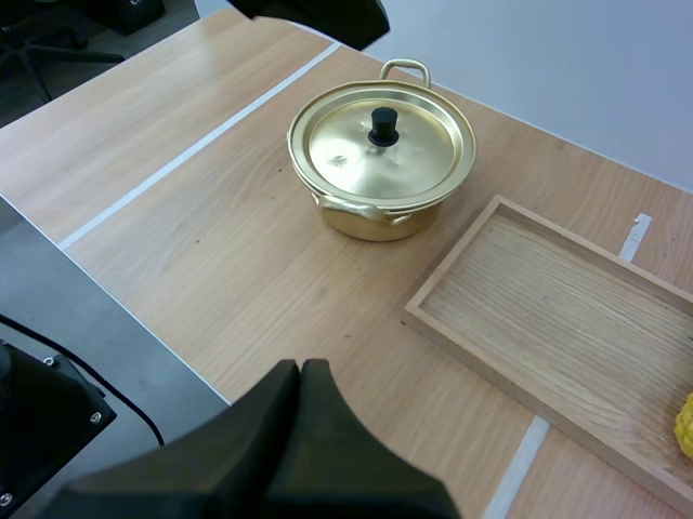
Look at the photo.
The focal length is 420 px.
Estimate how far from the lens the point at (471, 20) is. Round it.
46 centimeters
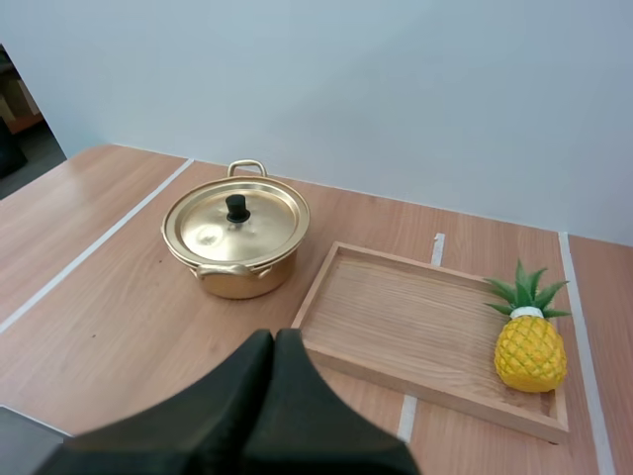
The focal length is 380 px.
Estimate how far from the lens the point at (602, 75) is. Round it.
41 centimeters
